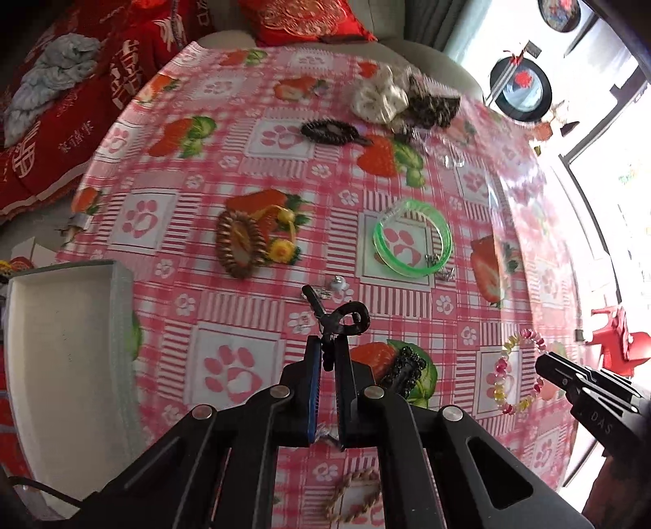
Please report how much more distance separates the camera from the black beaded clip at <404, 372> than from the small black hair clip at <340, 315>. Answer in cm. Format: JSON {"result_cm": 5.5}
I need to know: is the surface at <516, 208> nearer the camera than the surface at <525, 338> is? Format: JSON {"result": false}
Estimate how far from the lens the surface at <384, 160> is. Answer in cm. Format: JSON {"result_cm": 25.7}
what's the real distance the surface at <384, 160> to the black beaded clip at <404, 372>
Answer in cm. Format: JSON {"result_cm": 22.0}
